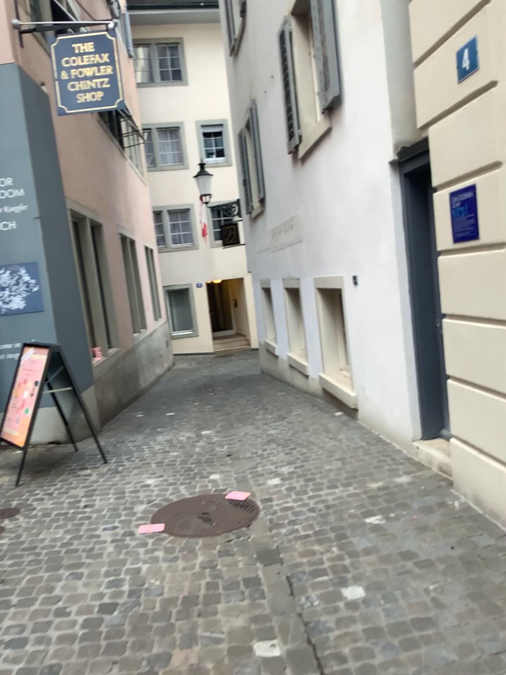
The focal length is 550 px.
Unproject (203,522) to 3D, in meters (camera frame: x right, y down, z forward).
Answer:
(-0.31, 1.21, 3.48)

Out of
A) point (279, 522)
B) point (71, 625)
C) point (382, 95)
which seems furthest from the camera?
point (382, 95)

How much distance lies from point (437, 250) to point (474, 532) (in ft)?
5.02

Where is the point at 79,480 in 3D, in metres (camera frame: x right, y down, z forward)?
(-1.38, 1.19, 4.41)

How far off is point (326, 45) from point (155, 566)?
439 cm

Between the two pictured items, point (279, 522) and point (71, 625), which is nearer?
point (71, 625)

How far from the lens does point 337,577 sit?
8.81ft

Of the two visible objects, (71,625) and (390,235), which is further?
(390,235)

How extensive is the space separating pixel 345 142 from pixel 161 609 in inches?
147

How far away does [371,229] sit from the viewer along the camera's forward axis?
4.30 metres

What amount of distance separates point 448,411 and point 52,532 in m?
2.54

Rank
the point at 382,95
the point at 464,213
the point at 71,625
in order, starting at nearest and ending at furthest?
the point at 71,625
the point at 464,213
the point at 382,95

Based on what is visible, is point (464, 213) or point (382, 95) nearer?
point (464, 213)

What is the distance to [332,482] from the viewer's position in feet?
12.7

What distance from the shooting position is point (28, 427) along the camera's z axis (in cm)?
474

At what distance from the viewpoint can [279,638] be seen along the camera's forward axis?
229cm

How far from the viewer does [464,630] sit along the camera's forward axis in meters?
2.19

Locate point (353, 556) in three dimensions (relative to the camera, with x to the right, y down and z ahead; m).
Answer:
(0.52, 1.17, 2.85)

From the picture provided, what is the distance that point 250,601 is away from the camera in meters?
2.58

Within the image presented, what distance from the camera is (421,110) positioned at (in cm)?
318

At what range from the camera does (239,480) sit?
165 inches

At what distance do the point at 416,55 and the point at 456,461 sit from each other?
2401 millimetres

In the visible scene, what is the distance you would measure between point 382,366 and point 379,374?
10 cm
